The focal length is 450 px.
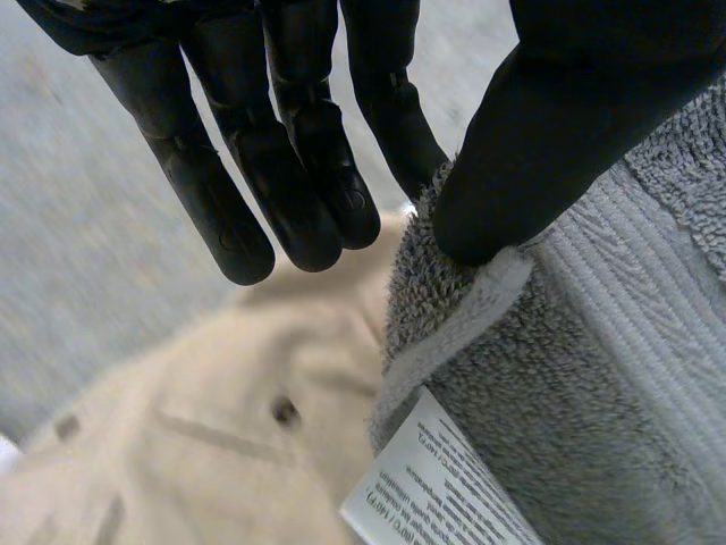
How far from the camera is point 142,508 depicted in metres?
0.203

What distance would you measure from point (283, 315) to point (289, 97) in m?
0.192

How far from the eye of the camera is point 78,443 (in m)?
0.293

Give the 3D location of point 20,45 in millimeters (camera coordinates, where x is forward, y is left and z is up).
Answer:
(507, 393, 264)

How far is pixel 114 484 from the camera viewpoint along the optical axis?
0.683 ft

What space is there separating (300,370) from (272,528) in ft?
0.307

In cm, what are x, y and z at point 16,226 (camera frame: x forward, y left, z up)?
(54.0, 42.6, 6.1)

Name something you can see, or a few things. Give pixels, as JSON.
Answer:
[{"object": "white care label", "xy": [437, 483]}]

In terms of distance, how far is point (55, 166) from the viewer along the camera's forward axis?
1.776ft

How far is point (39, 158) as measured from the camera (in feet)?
1.753

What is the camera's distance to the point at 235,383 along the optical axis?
26.2cm

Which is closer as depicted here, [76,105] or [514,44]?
[76,105]

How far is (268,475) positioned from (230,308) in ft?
0.373

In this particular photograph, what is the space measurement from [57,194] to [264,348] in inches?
17.34

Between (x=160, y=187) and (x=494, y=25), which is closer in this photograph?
(x=160, y=187)

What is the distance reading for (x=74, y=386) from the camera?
59.9cm

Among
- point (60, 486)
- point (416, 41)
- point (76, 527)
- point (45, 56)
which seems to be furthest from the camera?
point (416, 41)

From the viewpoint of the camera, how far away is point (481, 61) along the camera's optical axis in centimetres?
72.7
